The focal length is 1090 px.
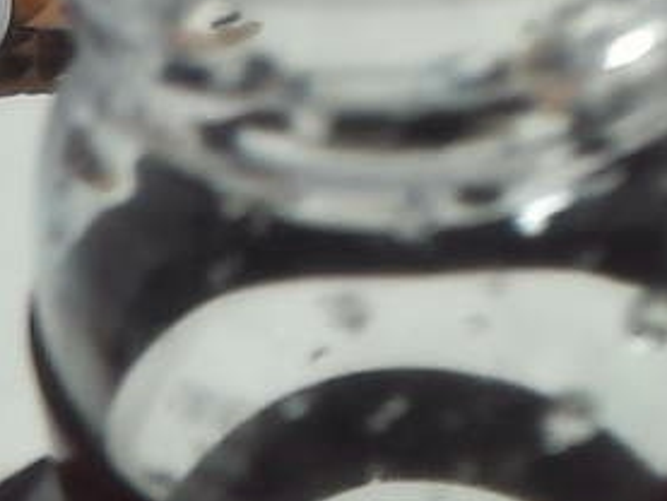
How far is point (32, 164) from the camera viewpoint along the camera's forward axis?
29.9cm

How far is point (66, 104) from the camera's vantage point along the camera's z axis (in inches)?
11.94

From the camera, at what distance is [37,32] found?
1.184 feet

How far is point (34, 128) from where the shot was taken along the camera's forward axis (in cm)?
31.4
